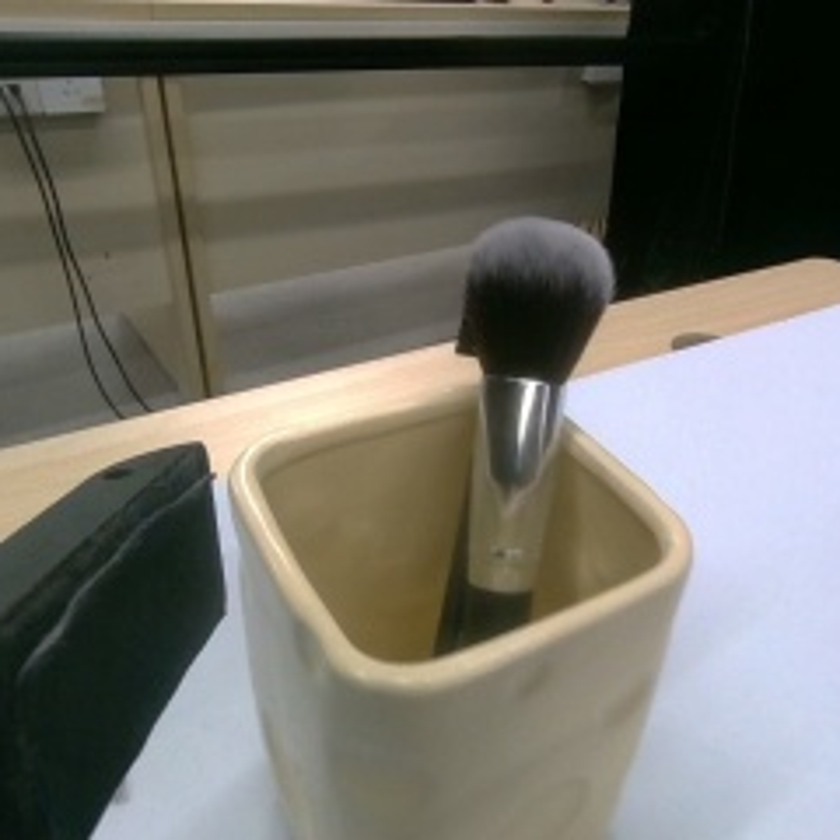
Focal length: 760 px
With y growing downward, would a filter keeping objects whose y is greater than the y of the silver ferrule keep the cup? Yes
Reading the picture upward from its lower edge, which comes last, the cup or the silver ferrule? The silver ferrule
